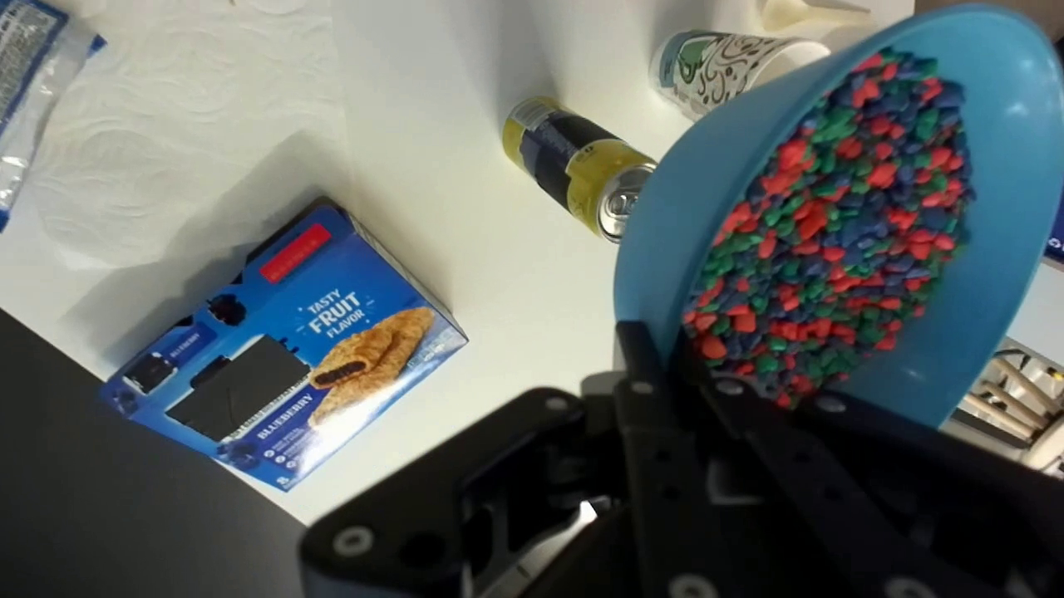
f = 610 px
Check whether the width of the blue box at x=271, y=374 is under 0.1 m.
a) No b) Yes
a
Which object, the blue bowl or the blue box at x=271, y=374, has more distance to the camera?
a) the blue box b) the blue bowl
a
